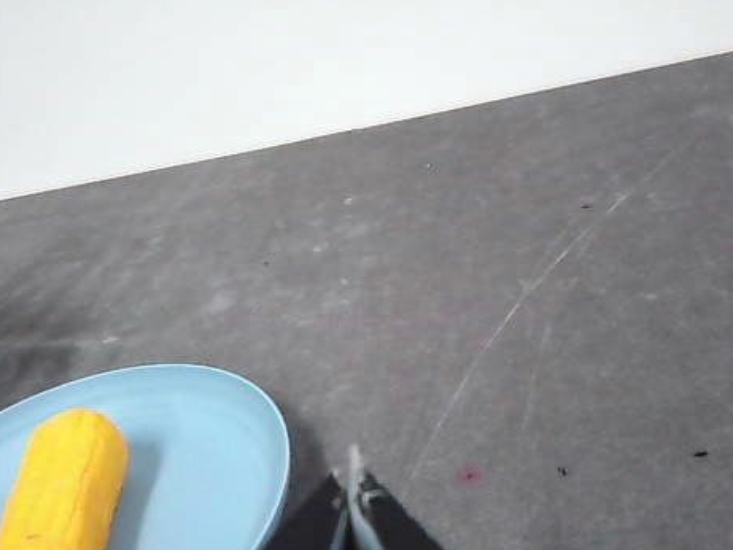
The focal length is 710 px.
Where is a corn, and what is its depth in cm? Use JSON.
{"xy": [53, 520], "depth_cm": 27.2}
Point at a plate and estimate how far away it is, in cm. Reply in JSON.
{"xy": [220, 449], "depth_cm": 34.0}
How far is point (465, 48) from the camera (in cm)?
69.8
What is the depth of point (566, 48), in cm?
69.1
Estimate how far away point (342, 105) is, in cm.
73.9
